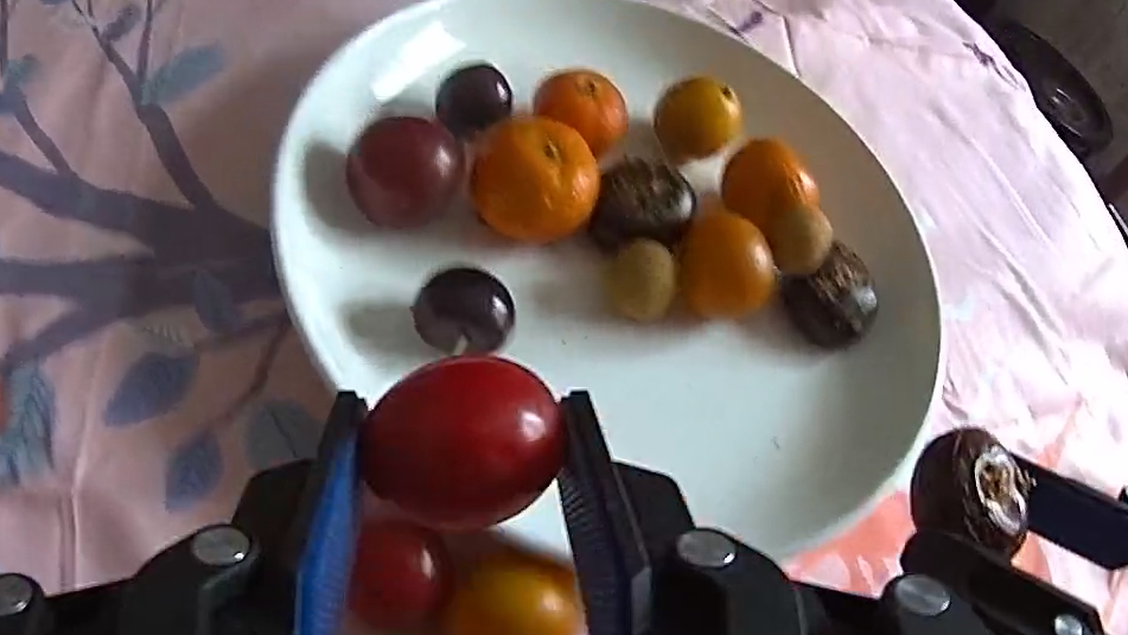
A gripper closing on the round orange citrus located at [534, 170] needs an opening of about 4.3 cm.
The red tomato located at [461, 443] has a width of 2.9 cm.
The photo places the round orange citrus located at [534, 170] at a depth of 23.9 cm.
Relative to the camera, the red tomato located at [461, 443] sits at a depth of 10.7 cm.
